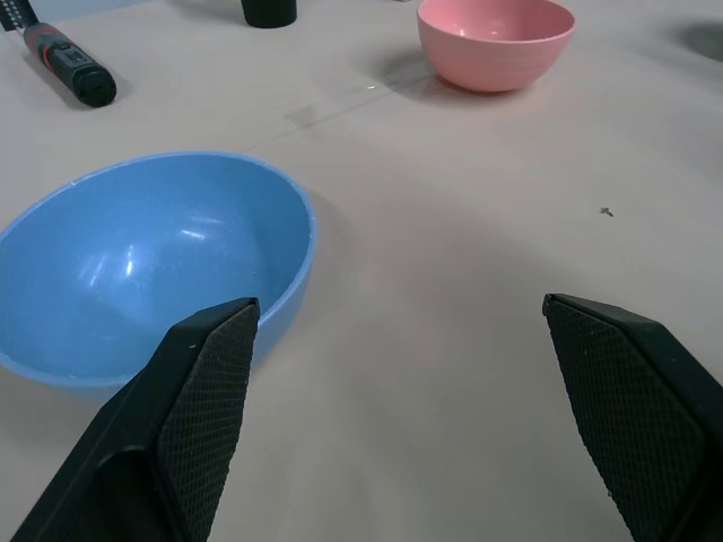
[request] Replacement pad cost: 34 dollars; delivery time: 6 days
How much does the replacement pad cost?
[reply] The replacement pad costs 34 dollars.
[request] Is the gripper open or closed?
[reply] The gripper is open.
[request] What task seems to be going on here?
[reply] Probably picking up or moving bowls.
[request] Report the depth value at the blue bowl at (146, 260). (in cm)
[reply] Maybe 23.8 cm.
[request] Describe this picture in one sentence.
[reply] A robot gripper's two dark fingers reach over a pale table with a blue bowl nearby, a pink bowl farther back, and a dark tool-like object and a black cylindrical item near the top edge.
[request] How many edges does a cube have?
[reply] A cube has 12 edges.
